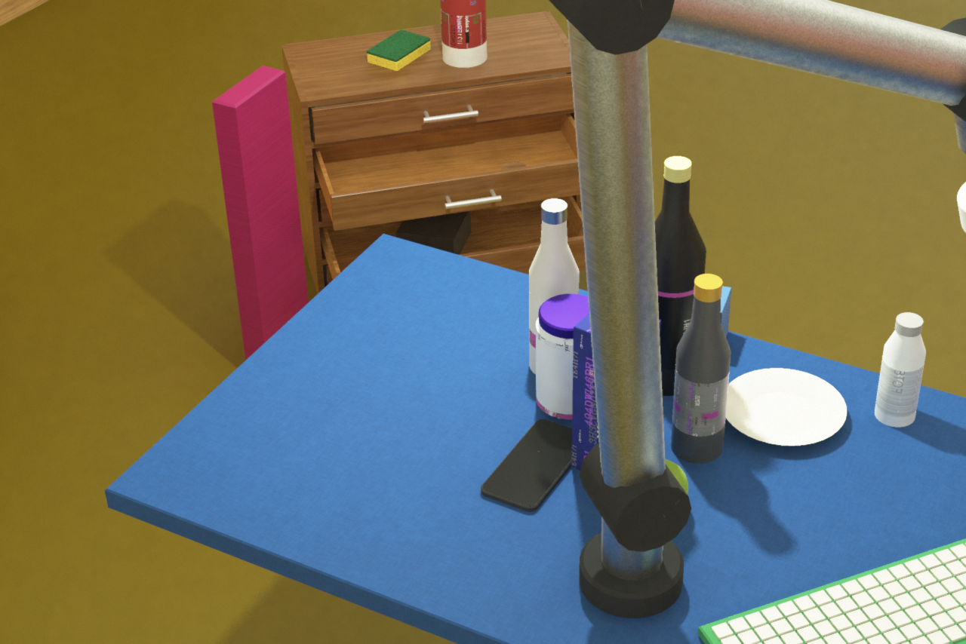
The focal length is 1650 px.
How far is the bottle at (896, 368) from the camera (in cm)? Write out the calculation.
True size ≈ 4.7 cm
Edges: (881, 366), (922, 372)
Apparent size = √((922 - 881)² + (372 - 366)²) = 41 px
Distance from the camera = focal length × true size / apparent size = 1650 × 4.7 / 41 = 189.1 cm
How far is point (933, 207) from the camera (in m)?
3.642
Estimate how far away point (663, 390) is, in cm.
198.6
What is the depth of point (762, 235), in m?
3.562
